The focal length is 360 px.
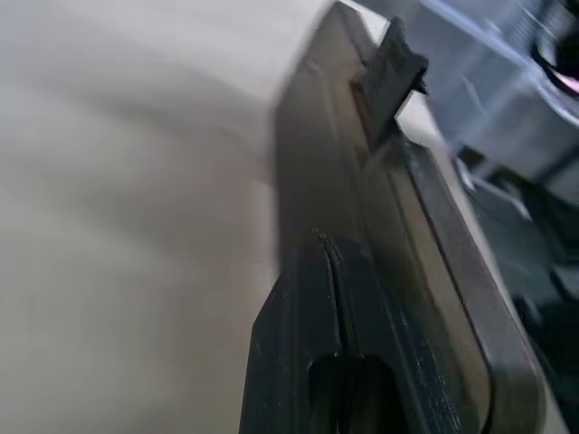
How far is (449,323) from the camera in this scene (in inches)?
3.11

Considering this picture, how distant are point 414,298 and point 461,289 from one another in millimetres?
11

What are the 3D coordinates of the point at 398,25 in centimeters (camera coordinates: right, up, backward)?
(3.5, 6.2, -11.5)

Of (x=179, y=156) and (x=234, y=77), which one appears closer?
(x=179, y=156)

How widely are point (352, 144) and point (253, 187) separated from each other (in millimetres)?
86

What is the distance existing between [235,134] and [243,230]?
0.07 m

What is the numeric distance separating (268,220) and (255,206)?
0.034ft

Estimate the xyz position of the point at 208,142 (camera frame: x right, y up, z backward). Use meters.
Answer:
(-0.048, 0.044, -0.208)

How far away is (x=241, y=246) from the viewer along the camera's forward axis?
17.1 centimetres

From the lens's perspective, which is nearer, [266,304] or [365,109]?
[266,304]

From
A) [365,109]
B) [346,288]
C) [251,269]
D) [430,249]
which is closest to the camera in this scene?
[346,288]

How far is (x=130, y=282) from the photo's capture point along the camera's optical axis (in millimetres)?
137

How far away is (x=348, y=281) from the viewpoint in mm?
69

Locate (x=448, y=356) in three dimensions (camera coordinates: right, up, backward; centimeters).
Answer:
(3.4, -3.0, -7.7)

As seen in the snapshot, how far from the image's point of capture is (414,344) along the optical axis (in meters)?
0.06

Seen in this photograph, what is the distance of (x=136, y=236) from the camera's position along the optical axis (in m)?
0.15

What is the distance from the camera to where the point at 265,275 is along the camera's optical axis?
16.6 cm

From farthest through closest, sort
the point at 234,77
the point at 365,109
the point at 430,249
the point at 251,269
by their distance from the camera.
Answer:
the point at 234,77
the point at 251,269
the point at 365,109
the point at 430,249

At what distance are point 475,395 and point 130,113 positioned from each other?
19.8cm

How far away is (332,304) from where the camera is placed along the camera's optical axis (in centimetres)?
6.4

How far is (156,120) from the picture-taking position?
200mm

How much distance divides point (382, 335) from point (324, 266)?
0.060 feet

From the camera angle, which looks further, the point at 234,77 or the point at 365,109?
the point at 234,77
